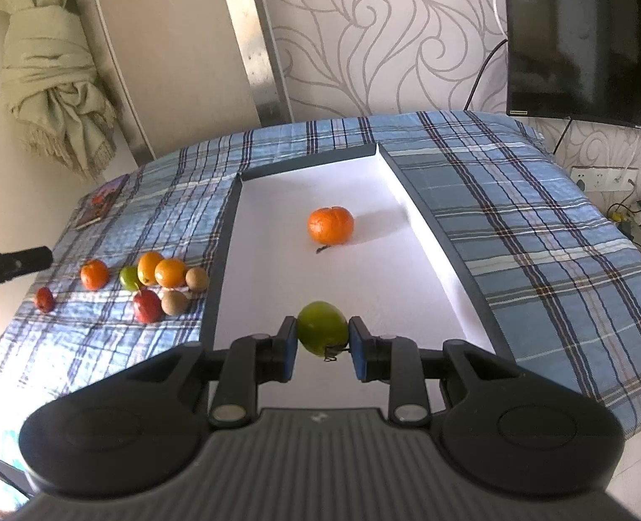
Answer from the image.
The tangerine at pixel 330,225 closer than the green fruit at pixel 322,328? No
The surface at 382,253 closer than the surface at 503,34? Yes
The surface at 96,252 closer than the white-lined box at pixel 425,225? No
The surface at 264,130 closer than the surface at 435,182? No
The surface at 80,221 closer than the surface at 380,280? No
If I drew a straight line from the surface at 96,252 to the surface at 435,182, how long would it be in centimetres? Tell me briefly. ~47.5 cm
